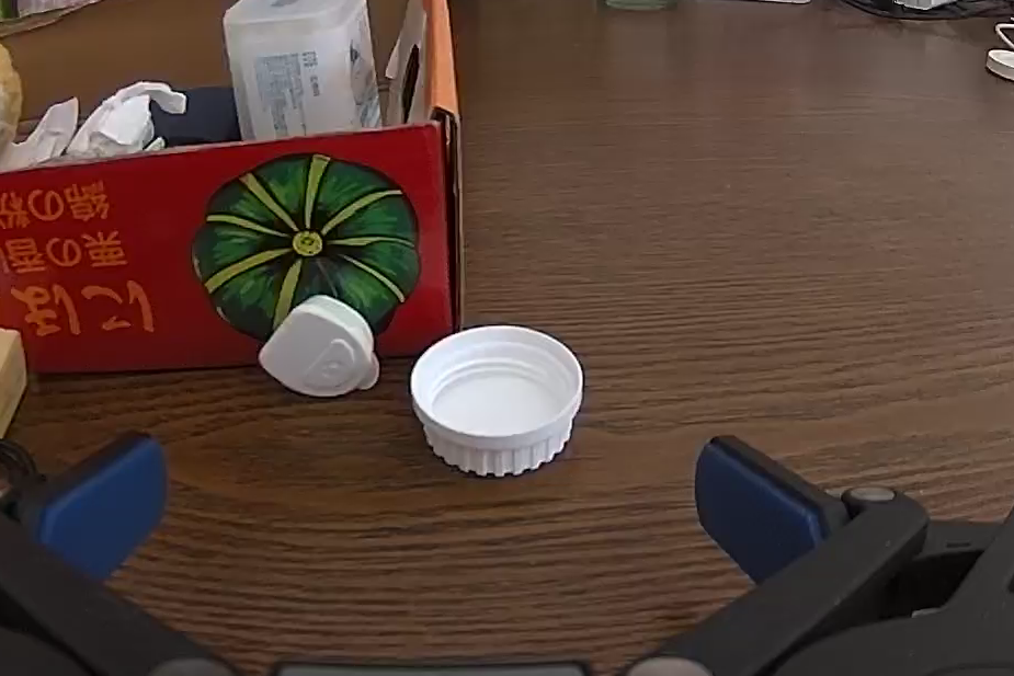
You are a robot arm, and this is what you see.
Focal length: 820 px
If you faced the camera, which of your ears, right or left, would be farther from the red cardboard box at (117, 265)?
Left.
Looking at this photo directly, which side of the picture is the white container at (300, 32) on, right or left?
Left.
If you had to point to where the red cardboard box at (117, 265) isn't, would you point left or right of centre?
Right.
